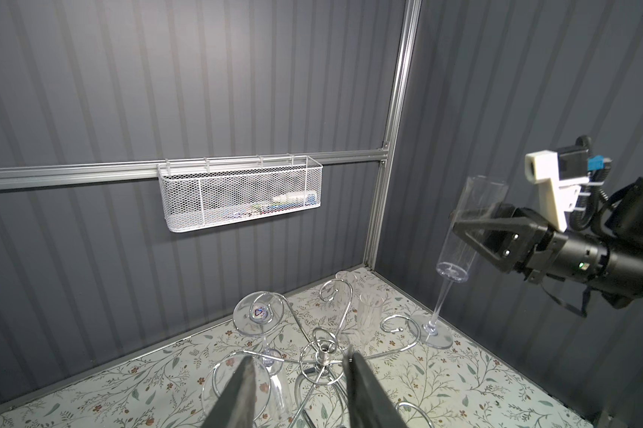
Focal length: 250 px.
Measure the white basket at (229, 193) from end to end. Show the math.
Physical span ≈ 40.1 cm
Endpoints: (161, 197), (321, 189)
Span in the image = √((321 - 161)² + (197 - 189)²) = 160 px
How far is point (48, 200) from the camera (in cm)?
49.4
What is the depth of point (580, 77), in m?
0.534
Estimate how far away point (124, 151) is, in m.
0.533
